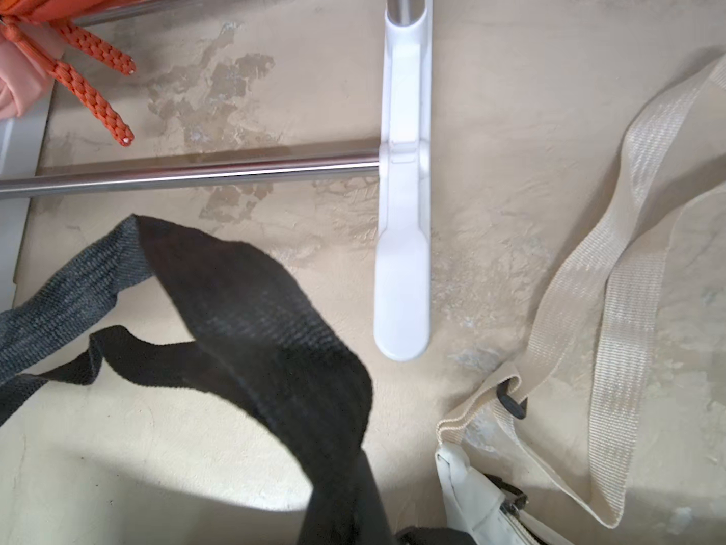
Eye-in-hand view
Quick one: pixel (361, 30) nearer the lens than pixel (574, 389)? Yes or no?
No
Give me the depth of pixel (134, 422). Roughly is fine.
The camera is 261mm from pixel (134, 422).
What's the as-the-crow-flies distance from pixel (193, 10) to pixel (337, 487)? Roughly is fine.
Close to 410mm.
Where along the depth axis is pixel (605, 526), counting from the camera? Roughly is fine.
Maybe 198mm.
Tell me if pixel (193, 10) is farther away than pixel (44, 45). Yes or no?
Yes
How far off is pixel (337, 487) from whoever took this picture? Roughly is fine.
Roughly 75mm from the viewpoint.
Based on this photo, what's the distance between pixel (134, 422) and pixel (574, 389)? Roughly is fine.
Approximately 317mm.
